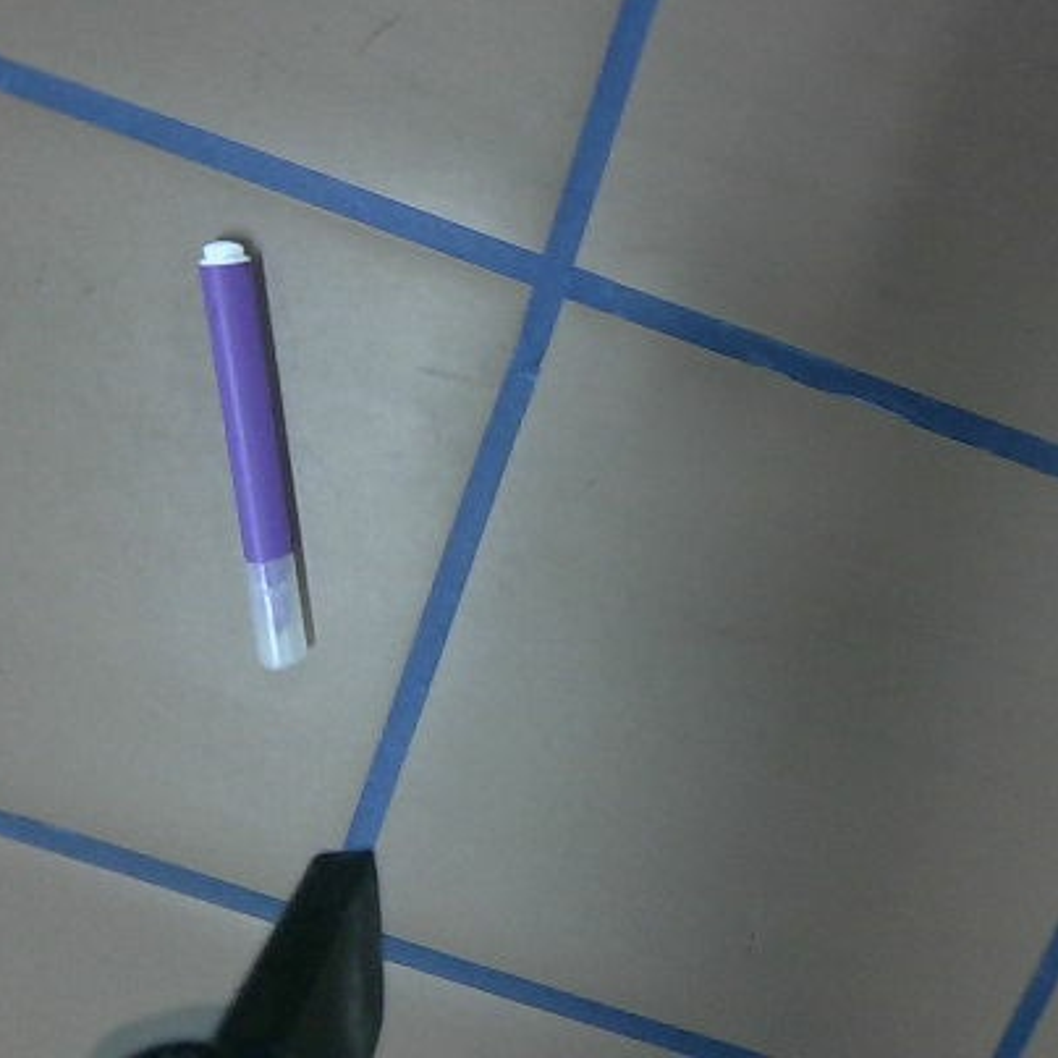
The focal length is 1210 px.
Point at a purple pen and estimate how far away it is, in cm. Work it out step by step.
Pixel: (231, 286)
Edge pixels: (224, 243), (290, 667)
Apparent size = √((290 − 224)² + (667 − 243)²) = 429 px
Physical size ≈ 13.7 cm
Distance = focal length × physical size ÷ apparent size = 1210 × 13.7 ÷ 429 = 38.6 cm
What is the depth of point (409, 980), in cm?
42.7
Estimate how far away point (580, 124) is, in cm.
36.3
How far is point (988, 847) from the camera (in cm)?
41.7
